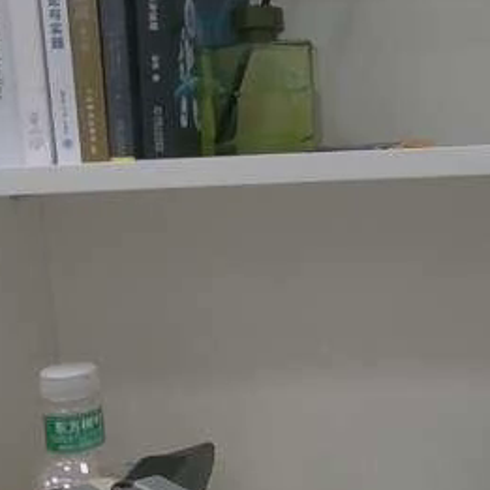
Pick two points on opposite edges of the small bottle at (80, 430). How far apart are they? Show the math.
Real span: about 4.0 cm
Opposite edges: (44, 429), (104, 431)
Span in pixels = sqrt((104 - 44)^2 + (431 - 429)^2) = 60 px
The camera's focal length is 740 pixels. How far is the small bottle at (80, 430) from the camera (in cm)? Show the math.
Distance from the camera = focal length * real span / span in pixels = 740 * 4.0 / 60 = 49.3 cm
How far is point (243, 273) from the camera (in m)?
0.717
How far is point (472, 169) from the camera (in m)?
0.458
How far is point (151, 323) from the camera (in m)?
0.727
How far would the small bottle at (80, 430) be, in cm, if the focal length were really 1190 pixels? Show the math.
Distance from the camera = focal length * real span / span in pixels = 1190 * 4.0 / 60 = 79.3 cm
